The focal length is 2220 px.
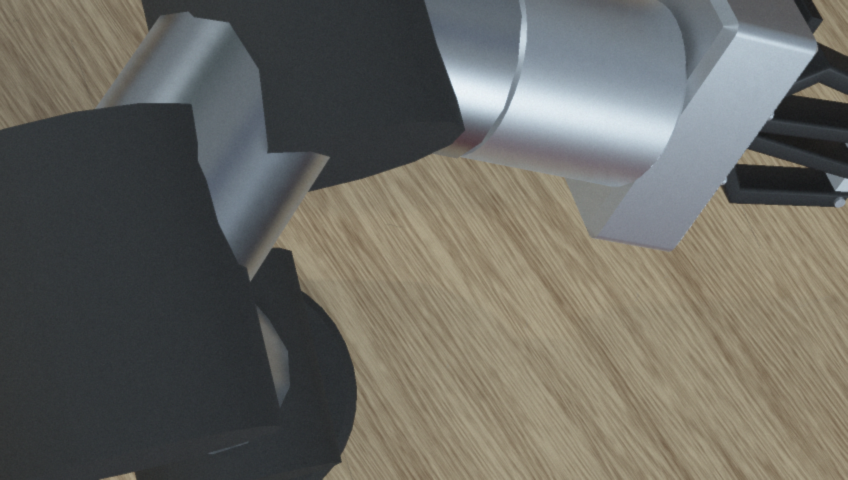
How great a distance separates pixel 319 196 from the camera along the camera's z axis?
1195mm

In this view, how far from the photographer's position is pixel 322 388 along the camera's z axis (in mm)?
1061

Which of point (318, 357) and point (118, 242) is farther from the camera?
point (318, 357)

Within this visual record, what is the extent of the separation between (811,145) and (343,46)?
0.783 feet

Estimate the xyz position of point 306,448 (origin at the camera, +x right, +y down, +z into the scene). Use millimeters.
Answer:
(-54, 96, 1029)

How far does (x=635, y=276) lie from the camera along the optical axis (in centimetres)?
118.9

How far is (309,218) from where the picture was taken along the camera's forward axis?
1.19 metres

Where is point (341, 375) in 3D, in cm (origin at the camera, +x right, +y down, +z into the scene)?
(-4.3, 7.0, 114.7)

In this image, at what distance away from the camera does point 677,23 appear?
80.8 cm

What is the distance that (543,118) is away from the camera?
777mm

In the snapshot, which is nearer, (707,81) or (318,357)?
(707,81)

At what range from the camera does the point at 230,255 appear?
70.2 cm

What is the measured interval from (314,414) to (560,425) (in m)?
0.19

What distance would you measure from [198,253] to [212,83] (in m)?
0.06

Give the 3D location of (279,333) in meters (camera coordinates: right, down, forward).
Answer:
(-0.067, 0.044, 1.036)

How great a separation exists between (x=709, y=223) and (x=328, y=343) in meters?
0.22

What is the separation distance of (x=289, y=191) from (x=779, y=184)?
244 millimetres

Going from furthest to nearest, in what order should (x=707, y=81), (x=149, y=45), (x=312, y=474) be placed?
(x=312, y=474) → (x=707, y=81) → (x=149, y=45)

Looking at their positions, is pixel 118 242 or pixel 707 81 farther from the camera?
pixel 707 81

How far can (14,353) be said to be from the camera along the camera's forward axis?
0.67 metres

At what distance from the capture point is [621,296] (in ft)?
3.90

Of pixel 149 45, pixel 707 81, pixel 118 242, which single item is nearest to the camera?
pixel 118 242
